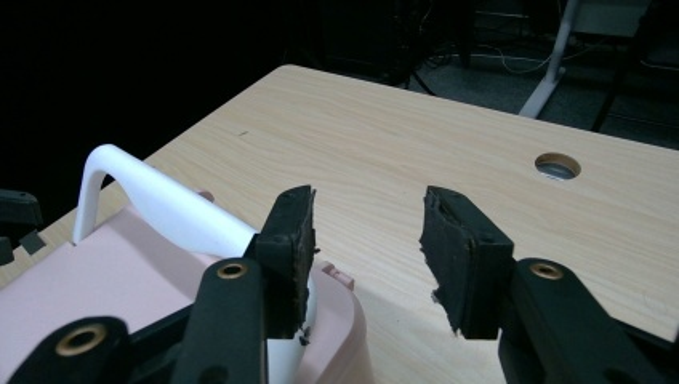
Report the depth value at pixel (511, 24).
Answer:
Somewhere near 79.8 in.
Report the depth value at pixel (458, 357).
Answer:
Somewhere near 11.6 in.
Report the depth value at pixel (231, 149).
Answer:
Somewhere near 21.7 in.
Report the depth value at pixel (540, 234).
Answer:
Somewhere near 14.3 in.
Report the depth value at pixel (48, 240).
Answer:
Somewhere near 18.6 in.
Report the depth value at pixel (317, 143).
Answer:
Somewhere near 20.8 in.
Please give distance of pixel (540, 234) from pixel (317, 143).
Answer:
12.5 in or so.
